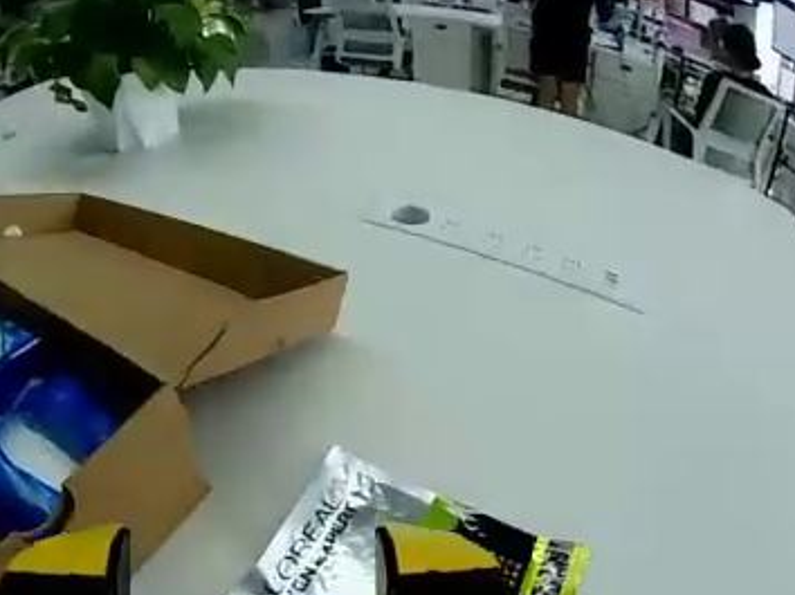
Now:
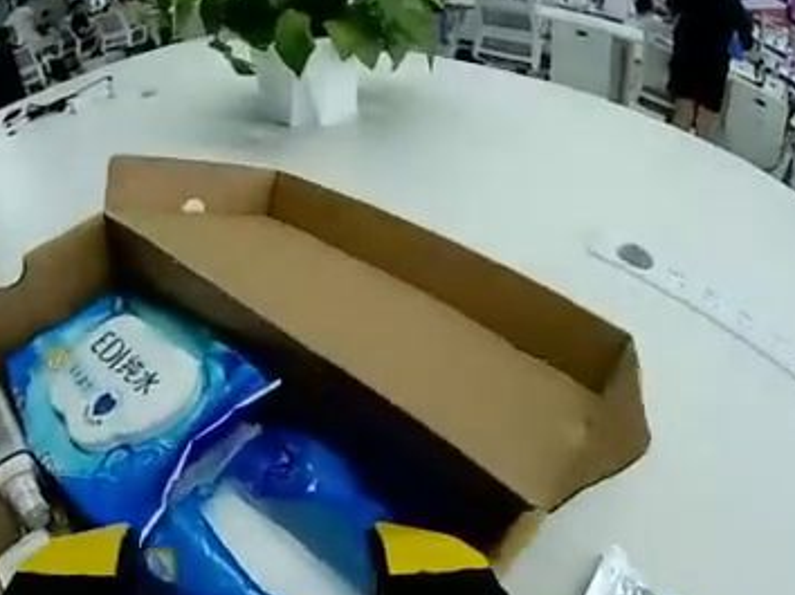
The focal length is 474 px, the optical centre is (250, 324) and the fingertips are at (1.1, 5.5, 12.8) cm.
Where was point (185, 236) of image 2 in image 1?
out of view
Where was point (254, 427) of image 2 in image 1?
[38, 380]
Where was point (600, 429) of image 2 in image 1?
[240, 325]
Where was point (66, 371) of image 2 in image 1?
out of view
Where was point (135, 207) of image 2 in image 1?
out of view
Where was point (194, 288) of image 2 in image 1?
out of view
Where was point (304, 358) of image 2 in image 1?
[54, 321]
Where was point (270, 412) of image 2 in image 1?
[46, 367]
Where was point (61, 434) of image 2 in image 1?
out of view
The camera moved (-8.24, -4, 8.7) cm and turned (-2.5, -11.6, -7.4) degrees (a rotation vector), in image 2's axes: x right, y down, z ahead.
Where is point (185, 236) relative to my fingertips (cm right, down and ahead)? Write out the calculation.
In image 1: out of view, so can't triangulate
Estimated depth ≈ 28.8 cm
Right of the camera = (x − centre x) × depth ÷ focal length = (185 − 250) × 28.8 ÷ 474 = -3.9 cm
Down from the camera = (y − centre y) × depth ÷ focal length = (236 − 324) × 28.8 ÷ 474 = -5.3 cm
Offset = (right, down, depth) − fingertips = (-3.9, -5.3, 28.8) − (1.1, 5.5, 12.8) = (-5.0, -10.8, 16.0) cm
Between the fingers? no
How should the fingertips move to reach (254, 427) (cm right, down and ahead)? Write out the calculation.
In image 1: (38, 380)
Lens distortion: too large to triangulate
Estimated depth ≈ 20.9 cm
Right of the camera = (x − centre x) × depth ÷ focal length = (254 − 250) × 20.9 ÷ 474 = 0.2 cm
Down from the camera = (y − centre y) × depth ÷ focal length = (427 − 324) × 20.9 ÷ 474 = 4.5 cm
Offset = (right, down, depth) − fingertips = (0.2, 4.5, 20.9) − (1.1, 5.5, 12.8) = (-0.9, -1.0, 8.1) cm
Between the fingers? no
